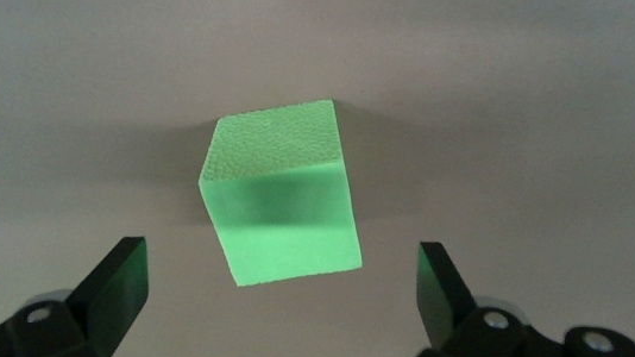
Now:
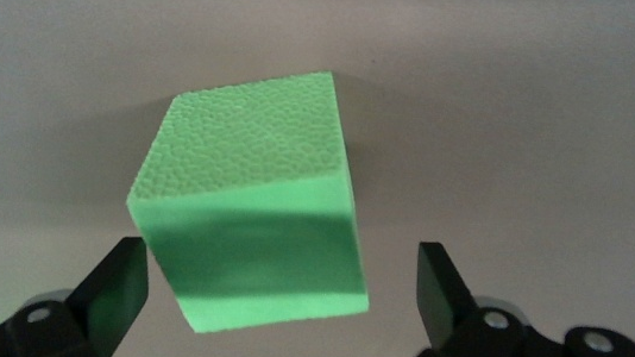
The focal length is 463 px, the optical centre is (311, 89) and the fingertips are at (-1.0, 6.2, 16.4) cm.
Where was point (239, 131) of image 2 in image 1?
[269, 139]
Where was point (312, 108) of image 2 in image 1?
[319, 123]
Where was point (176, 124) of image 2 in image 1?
[223, 136]
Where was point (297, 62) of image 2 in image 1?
[307, 93]
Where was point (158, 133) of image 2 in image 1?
[211, 143]
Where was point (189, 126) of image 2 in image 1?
[233, 137]
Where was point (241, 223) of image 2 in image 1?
[274, 198]
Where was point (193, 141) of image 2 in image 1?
[237, 146]
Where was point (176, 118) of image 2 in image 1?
[222, 132]
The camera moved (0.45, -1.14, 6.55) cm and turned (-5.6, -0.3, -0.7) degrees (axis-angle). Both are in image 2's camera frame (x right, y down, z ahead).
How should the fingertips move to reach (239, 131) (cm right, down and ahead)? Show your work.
In image 1: (269, 139)
Lens distortion: small
Corrected for the turn = (269, 139) rotated by (5.6, 0.3, 0.7) degrees = (271, 93)
Parallax in y = 93 - 131 = -38 px
Pixels from centre = 93 - 89 = 4 px
Depth = (focal length · move down - pixels from centre · move ahead) / parallax = (463 · (-1.14) - 4 · 6.55) / (-38) = (-527.82 - 26.2) / (-38) = -554.02 / (-38) = 14.6 cm
Right of the camera = (x - centre x) · depth / focal length = (239 - 311) · 14.6 / 463 = -2.3 cm
Down from the camera = (y - centre y) · depth / focal length = (131 - 89) · 14.6 / 463 = 1.3 cm
From the fingertips = (right, down, depth) - fingertips = (-2.3, 1.3, 14.6) - (-1.0, 6.2, 16.4) = (-1.3, -4.9, -1.8) cm
Between the fingers? no
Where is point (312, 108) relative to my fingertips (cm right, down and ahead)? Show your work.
In image 1: (319, 123)
Lens distortion: small
Corrected for the turn = (319, 123) rotated by (5.6, 0.3, 0.7) degrees = (321, 78)
Parallax in y = 78 - 108 = -30 px
Pixels from centre = 78 - 89 = -11 px
Depth = (focal length · move down - pixels from centre · move ahead) / parallax = (463 · (-1.14) - (-11) · 6.55) / (-30) = (-527.82 - (-72.05)) / (-30) = -455.77 / (-30) = 15.2 cm
Right of the camera = (x - centre x) · depth / focal length = (312 - 311) · 15.2 / 463 = 0.0 cm
Down from the camera = (y - centre y) · depth / focal length = (108 - 89) · 15.2 / 463 = 0.6 cm
From the fingertips = (right, down, depth) - fingertips = (0.0, 0.6, 15.2) - (-1.0, 6.2, 16.4) = (1.0, -5.6, -1.2) cm
Between the fingers? no
